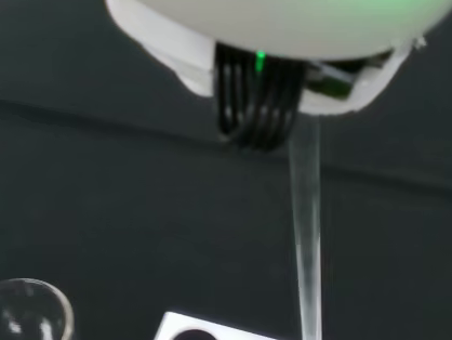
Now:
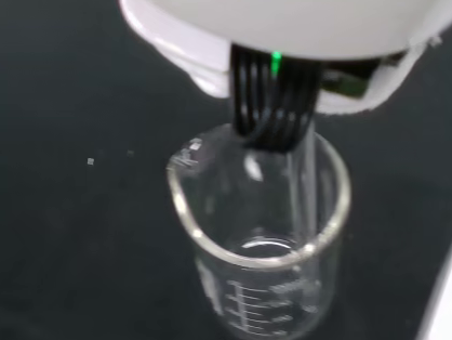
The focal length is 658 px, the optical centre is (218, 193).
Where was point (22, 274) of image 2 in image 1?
out of view
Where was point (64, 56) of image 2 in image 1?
out of view
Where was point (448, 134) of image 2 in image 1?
[185, 278]
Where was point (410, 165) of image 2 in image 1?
[157, 303]
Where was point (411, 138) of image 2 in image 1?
[158, 283]
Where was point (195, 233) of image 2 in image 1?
out of view
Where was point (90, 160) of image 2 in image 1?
out of view
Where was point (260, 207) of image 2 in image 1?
out of view
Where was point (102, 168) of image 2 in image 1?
out of view
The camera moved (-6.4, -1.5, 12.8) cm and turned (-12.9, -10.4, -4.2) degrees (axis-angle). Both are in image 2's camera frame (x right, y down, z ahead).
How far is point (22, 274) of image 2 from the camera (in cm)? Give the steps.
In image 1: out of view, so can't triangulate
Depth ~ 35.8 cm
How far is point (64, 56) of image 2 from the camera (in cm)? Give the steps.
In image 1: out of view, so can't triangulate
Depth ~ 44.2 cm
